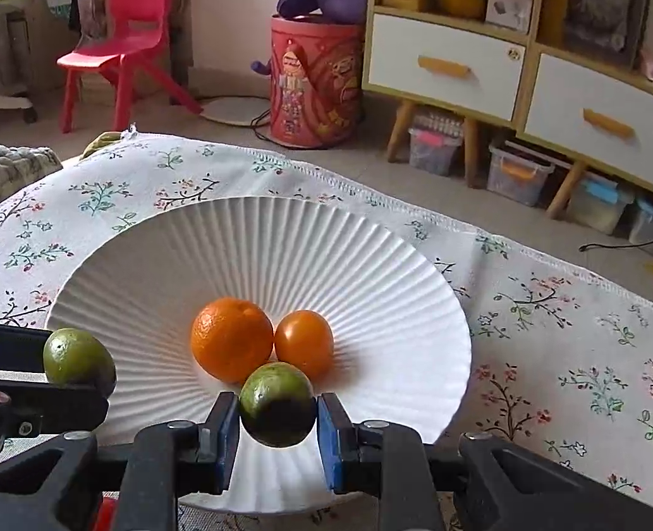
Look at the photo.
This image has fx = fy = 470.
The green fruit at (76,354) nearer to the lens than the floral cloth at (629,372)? Yes
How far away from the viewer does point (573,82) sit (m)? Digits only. 0.859
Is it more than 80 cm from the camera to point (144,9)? Yes
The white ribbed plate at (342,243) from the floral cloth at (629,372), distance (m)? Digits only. 0.218
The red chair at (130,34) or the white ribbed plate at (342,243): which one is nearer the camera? white ribbed plate
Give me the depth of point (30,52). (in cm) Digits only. 152.7
